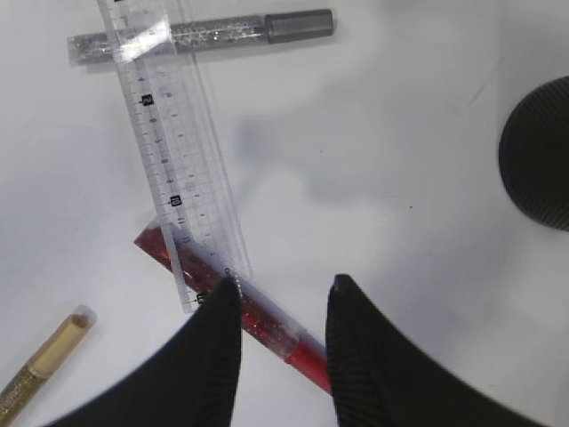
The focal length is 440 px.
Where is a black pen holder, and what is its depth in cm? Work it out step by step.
Location: (538, 151)
Edge pixels: (533, 90), (533, 220)
Size in pixels = 220 - 90 = 130 px
Physical size ~ 6.6 cm
Depth = focal length * physical size / size in pixels = 440 * 6.6 / 130 = 22.3 cm
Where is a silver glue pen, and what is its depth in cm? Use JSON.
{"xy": [196, 33], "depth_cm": 21.0}
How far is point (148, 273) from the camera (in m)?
0.229
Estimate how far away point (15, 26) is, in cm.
22.0
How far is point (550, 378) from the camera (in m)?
0.237
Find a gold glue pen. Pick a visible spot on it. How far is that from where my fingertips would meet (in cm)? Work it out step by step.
Where the fingertips would meet: pixel (282, 288), depth ~ 12.1 cm
Gold glue pen: pixel (40, 368), depth ~ 22.1 cm
Ahead = object depth - fingertip depth = 22.1 - 12.1 = 10.0 cm
Right of the fingertips ~ -12.2 cm
Down from the fingertips ~ 6.1 cm
Total distance = sqrt(ahead**2 + right**2 + down**2) = sqrt(10.0**2 + (-12.2)**2 + 6.1**2) = 16.9 cm
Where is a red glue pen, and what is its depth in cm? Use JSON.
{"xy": [268, 325], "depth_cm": 22.4}
